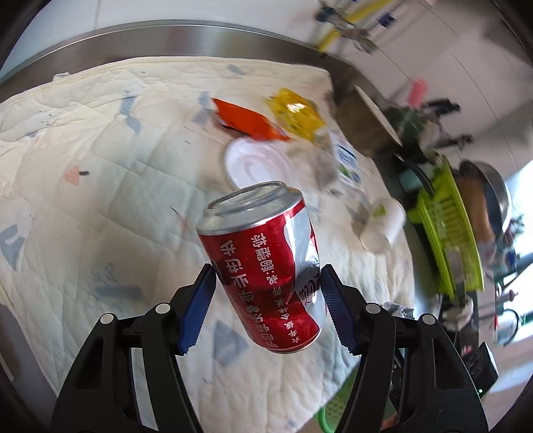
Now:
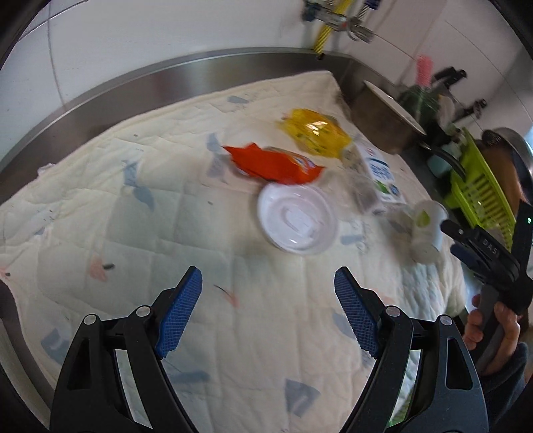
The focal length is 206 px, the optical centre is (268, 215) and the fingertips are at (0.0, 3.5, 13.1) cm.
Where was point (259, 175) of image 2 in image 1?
[235, 128]
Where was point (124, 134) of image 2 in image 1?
[134, 68]
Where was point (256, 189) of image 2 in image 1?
[229, 141]
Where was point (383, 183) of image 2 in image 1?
[346, 168]
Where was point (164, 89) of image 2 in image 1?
[178, 41]
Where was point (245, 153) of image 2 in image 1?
[230, 107]
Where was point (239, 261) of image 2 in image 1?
[198, 194]
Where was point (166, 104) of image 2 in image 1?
[176, 55]
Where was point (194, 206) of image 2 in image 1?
[173, 142]
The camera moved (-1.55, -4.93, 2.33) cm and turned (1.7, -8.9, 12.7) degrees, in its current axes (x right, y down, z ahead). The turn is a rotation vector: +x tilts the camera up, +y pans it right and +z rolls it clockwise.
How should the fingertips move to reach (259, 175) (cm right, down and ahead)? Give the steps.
In image 1: (235, 128)
Lens distortion: too large to triangulate
Depth ≈ 21.6 cm
Right of the camera = (x - centre x) × depth / focal length = (259 - 268) × 21.6 / 206 = -0.9 cm
Down from the camera = (y - centre y) × depth / focal length = (175 - 215) × 21.6 / 206 = -4.2 cm
From the fingertips = (right, down, depth) - fingertips = (-0.9, -4.2, 21.6) - (0.0, 3.5, 13.1) = (-0.9, -7.7, 8.5) cm
Between the fingers? no
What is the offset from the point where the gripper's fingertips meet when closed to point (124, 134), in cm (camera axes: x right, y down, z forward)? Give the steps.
In image 1: (134, 68)
Lens distortion: too large to triangulate
Depth ≈ 17.1 cm
Right of the camera ≈ -15.8 cm
Down from the camera ≈ -8.9 cm
From the fingertips = (right, down, depth) - fingertips = (-15.8, -8.9, 17.1) - (0.0, 3.5, 13.1) = (-15.8, -12.4, 4.0) cm
Between the fingers? no
